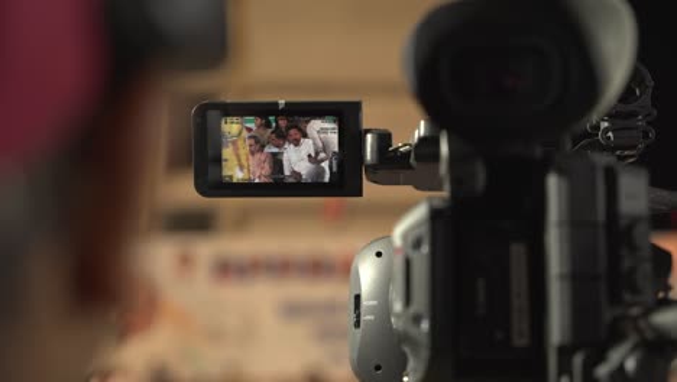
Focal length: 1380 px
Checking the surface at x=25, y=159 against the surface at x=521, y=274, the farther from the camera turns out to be the surface at x=521, y=274.
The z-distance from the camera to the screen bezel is 89 cm.
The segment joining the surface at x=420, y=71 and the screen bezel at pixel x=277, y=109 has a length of 14 cm.
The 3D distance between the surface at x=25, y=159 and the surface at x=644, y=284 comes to 38 cm.
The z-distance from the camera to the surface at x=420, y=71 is 79 cm.
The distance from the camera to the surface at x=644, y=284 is 80 cm.
